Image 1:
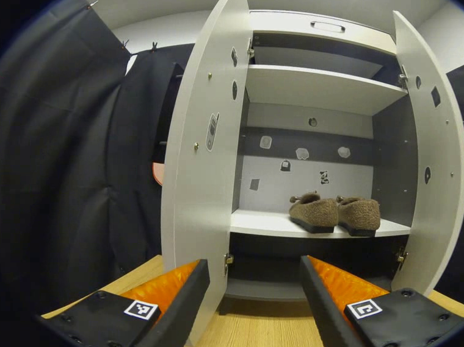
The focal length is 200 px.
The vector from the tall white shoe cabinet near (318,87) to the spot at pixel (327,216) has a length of 42.9 cm.
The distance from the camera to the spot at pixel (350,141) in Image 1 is 61.6 cm.
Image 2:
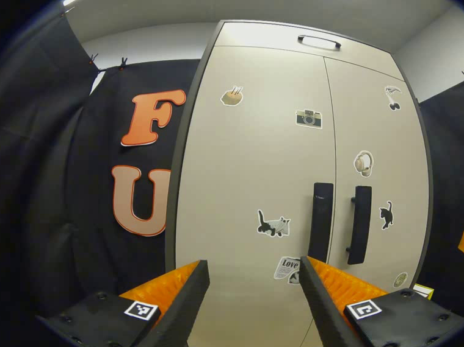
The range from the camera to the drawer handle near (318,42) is 37.5 cm.
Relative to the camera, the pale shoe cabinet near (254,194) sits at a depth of 31.2 cm.
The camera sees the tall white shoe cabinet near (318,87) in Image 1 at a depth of 49.7 cm.
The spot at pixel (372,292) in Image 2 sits 7.0 cm from the camera.
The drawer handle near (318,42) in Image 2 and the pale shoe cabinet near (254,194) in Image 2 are 48.9 cm apart.
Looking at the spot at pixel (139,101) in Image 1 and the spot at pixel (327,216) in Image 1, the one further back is the spot at pixel (139,101) in Image 1.
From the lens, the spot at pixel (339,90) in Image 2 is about 33.8 cm away.
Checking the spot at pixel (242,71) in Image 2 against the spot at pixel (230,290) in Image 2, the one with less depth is the spot at pixel (230,290) in Image 2.
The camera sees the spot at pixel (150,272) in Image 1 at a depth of 74.4 cm.
